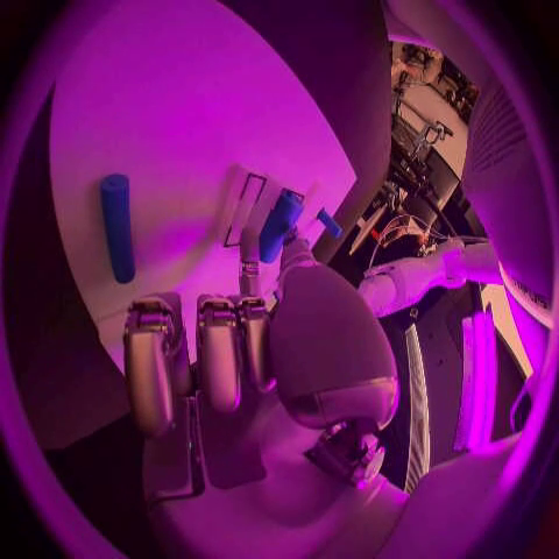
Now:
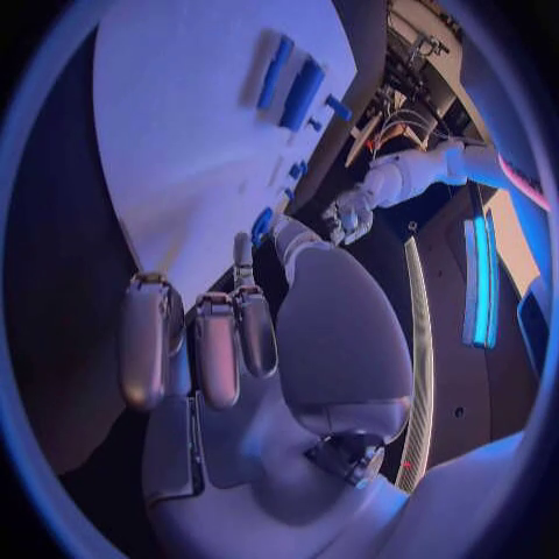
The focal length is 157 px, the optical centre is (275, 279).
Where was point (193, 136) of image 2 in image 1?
[162, 273]
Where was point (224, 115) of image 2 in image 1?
[193, 253]
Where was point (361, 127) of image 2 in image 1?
[368, 216]
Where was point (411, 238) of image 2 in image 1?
[412, 325]
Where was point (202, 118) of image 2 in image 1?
[169, 259]
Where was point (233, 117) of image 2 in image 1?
[203, 252]
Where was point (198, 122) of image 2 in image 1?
[165, 263]
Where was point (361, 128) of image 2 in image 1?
[368, 217]
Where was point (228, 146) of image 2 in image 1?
[201, 274]
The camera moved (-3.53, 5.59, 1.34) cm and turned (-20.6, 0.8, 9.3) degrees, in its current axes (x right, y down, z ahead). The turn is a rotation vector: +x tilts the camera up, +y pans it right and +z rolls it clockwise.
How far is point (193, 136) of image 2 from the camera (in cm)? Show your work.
Match in image 1: (162, 273)
Lens distortion: too large to triangulate
Depth by eye ≈ 8.6 cm
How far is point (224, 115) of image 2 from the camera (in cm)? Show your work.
Match in image 1: (193, 253)
Lens distortion: too large to triangulate
Depth by eye ≈ 9.3 cm
